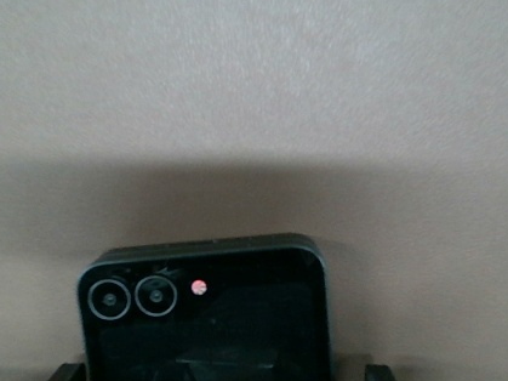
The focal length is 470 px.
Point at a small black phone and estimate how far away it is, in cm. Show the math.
Location: (207, 333)
Opposite edges: (89, 376), (330, 357)
Apparent size = sqrt((330 - 89)^2 + (376 - 357)^2) = 242 px
True size: about 6.7 cm
Distance = focal length * true size / apparent size = 470 * 6.7 / 242 = 13.0 cm
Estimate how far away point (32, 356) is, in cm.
14.5
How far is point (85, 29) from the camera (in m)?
0.127
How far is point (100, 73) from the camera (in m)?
0.129
